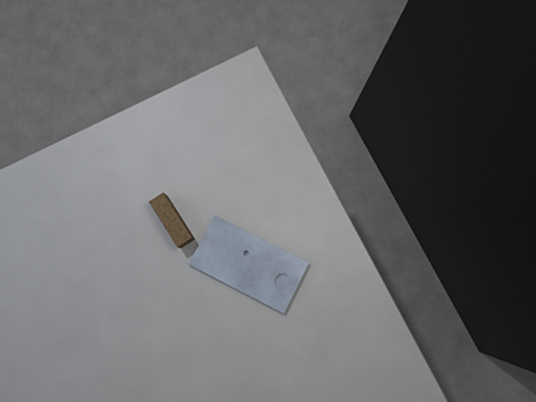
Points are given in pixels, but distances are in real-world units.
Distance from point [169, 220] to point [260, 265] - 15 centimeters
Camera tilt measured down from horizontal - 82°
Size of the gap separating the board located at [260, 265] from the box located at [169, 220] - 1 centimeter
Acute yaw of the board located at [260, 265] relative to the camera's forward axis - 62°
